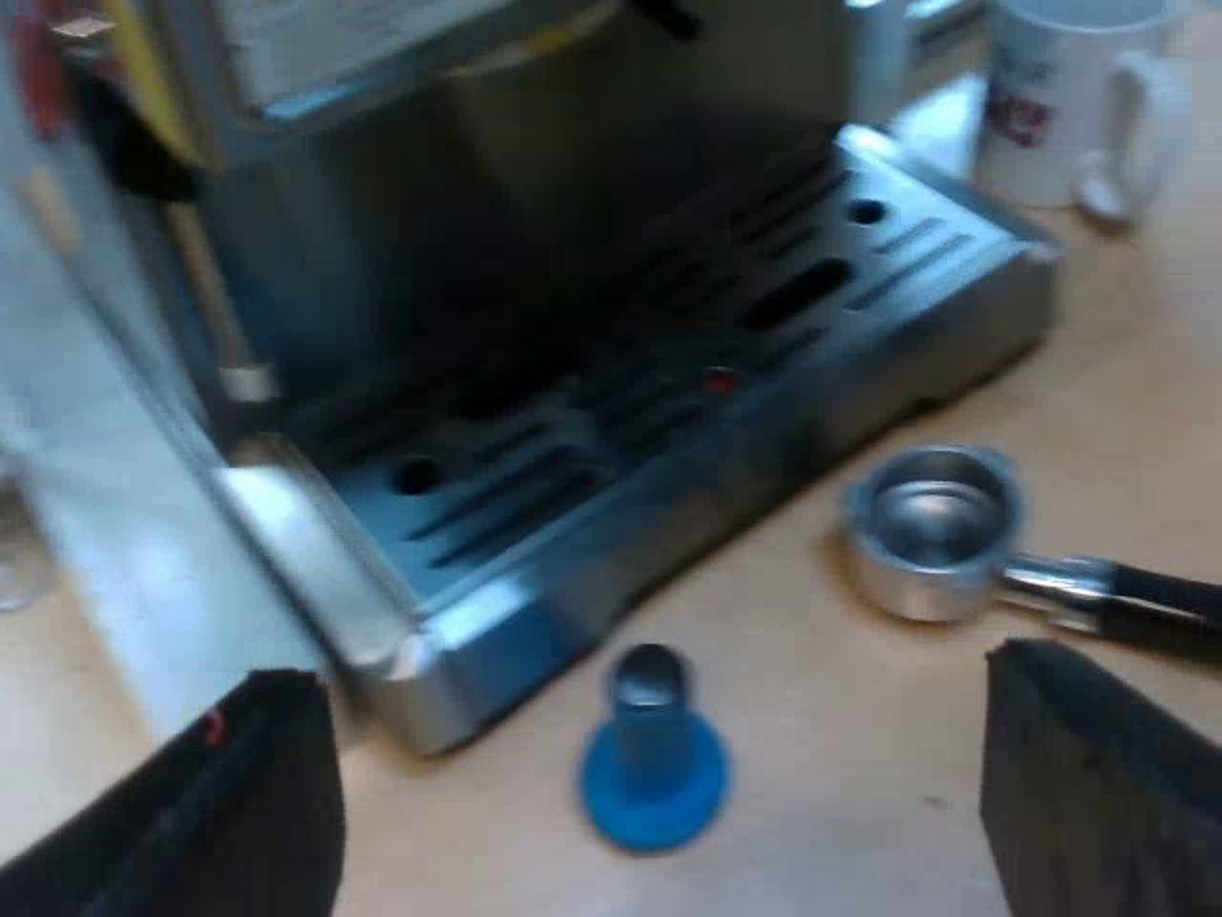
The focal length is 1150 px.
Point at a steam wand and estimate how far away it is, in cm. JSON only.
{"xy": [210, 304], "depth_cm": 38.8}
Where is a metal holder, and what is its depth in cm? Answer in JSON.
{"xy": [936, 533], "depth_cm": 42.7}
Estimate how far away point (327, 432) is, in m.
0.433
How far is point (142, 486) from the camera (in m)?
0.428
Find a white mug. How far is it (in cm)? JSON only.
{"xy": [1070, 96], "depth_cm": 52.9}
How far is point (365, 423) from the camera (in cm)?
43.5
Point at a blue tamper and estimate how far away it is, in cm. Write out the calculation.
Location: (653, 753)
Opposite edges: (596, 730), (728, 777)
Size in pixels = √((728 - 596)² + (777 - 730)²) = 140 px
Real size ≈ 4.6 cm
Depth = focal length · real size / size in pixels = 1150 · 4.6 / 140 = 37.8 cm
